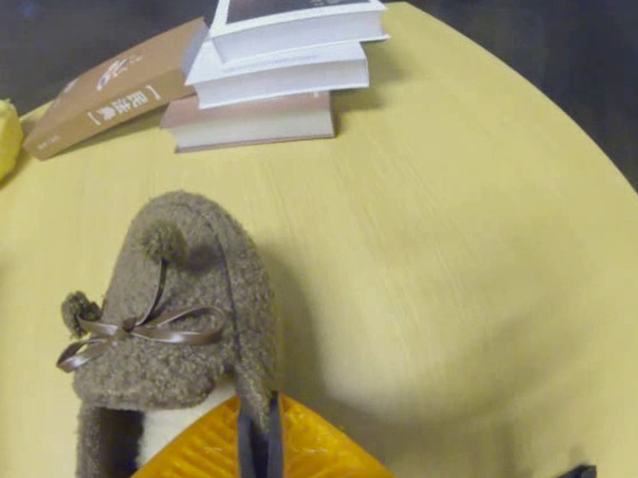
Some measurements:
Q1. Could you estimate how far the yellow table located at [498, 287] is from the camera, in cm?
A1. That's 24.9 cm.

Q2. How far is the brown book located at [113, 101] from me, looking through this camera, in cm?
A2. That's 34.9 cm.

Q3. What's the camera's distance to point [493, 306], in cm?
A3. About 24.2 cm from the camera.

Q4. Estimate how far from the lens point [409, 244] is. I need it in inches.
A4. Close to 11.1 in.

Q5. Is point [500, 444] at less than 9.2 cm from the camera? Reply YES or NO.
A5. NO.

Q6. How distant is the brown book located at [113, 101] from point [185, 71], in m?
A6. 0.095 m

